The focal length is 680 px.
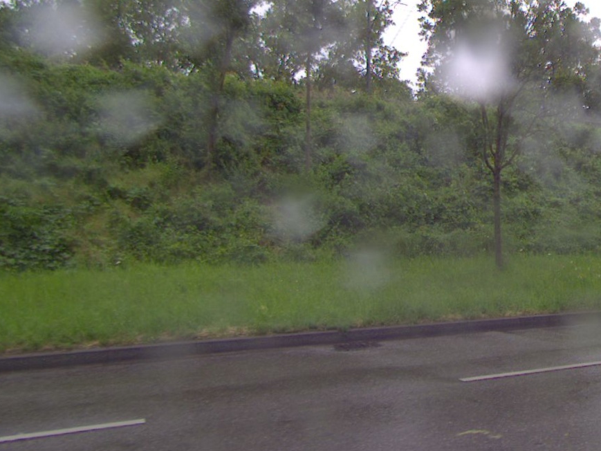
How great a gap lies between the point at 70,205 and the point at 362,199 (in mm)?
6930

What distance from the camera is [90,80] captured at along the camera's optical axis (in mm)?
22687

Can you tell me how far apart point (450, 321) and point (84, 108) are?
14434 millimetres

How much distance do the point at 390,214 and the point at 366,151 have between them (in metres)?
3.95

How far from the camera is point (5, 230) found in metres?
14.9

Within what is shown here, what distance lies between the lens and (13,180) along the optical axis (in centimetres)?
1706

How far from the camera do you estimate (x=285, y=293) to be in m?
11.7

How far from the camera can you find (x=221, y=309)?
995cm

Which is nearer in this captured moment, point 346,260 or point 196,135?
point 346,260

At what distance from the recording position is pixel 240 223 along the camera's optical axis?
695 inches

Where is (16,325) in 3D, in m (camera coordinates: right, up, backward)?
(-3.34, -1.16, -9.25)

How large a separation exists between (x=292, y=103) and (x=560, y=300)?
15806 millimetres

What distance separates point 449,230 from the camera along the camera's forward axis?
1834cm

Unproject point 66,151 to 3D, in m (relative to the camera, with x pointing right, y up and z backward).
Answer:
(-5.71, 1.81, -18.74)

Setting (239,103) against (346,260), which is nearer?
(346,260)

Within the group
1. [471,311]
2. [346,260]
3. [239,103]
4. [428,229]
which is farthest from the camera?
[239,103]

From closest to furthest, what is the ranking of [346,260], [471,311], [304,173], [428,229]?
[471,311], [346,260], [428,229], [304,173]

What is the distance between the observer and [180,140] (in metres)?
20.7

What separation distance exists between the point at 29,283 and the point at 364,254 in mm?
6956

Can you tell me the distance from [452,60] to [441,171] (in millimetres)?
9051

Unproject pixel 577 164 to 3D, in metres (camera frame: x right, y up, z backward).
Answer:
(10.91, 2.32, -25.45)

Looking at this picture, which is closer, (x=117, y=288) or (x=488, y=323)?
(x=488, y=323)

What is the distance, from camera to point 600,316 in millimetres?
11089
